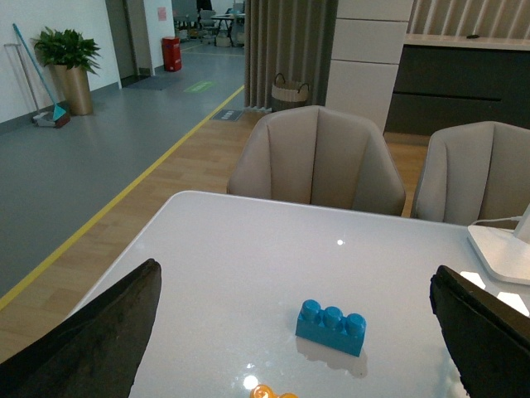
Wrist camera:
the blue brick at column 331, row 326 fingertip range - 383mm
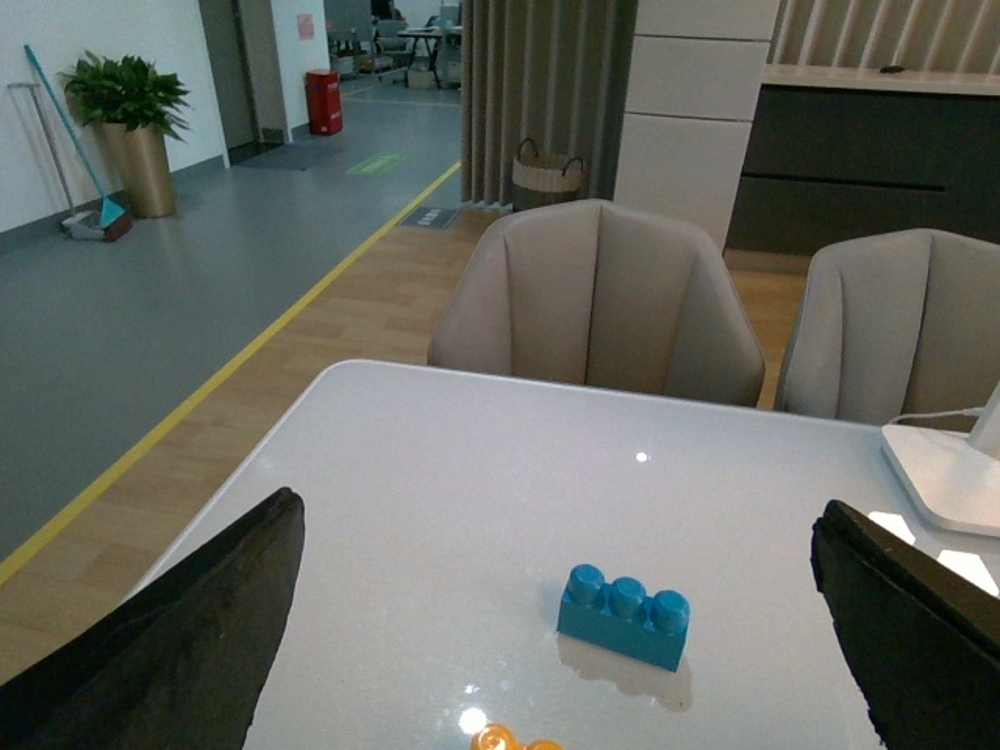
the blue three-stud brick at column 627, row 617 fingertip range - 386mm
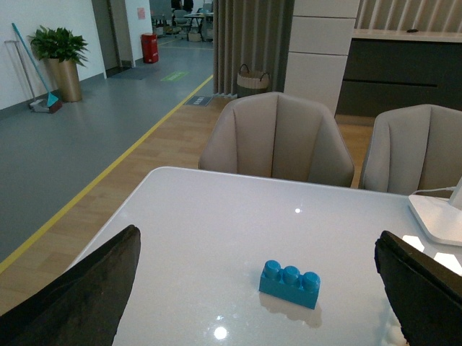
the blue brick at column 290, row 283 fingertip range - 385mm
